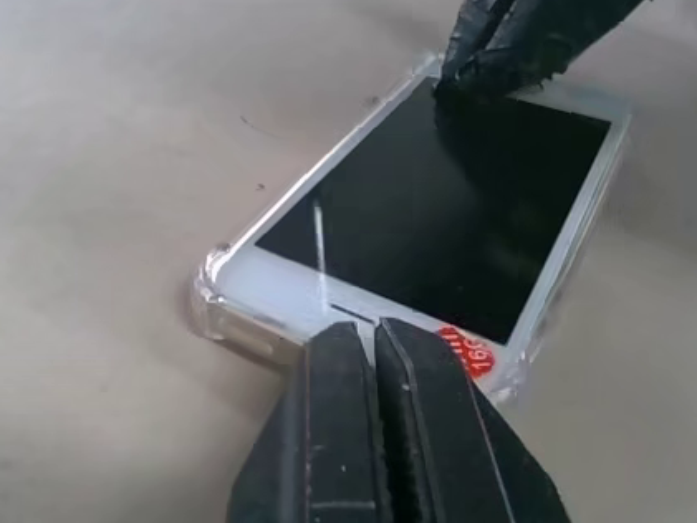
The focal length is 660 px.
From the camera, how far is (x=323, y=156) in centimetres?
15.8

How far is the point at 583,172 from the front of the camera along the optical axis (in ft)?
0.53

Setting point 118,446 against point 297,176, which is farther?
point 297,176

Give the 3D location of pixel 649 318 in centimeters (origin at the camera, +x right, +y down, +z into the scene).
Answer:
(6.2, 1.2, 13.8)

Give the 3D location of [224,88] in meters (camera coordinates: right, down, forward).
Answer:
(-0.032, -0.044, 0.170)

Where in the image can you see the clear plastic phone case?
[211,285]

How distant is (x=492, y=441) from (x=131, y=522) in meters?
0.05

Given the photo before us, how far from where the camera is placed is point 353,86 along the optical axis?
7.17 inches

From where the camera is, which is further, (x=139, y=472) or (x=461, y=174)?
(x=461, y=174)

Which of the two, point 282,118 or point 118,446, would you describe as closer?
point 118,446

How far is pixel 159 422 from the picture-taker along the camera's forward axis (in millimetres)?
100

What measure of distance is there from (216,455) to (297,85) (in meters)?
0.11

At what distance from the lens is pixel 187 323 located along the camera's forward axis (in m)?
0.12

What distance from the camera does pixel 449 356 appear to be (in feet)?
0.27

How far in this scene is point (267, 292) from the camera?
0.384 feet

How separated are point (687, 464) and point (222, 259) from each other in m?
0.09

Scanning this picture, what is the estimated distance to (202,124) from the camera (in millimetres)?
157

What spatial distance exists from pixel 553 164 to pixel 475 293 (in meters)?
0.05
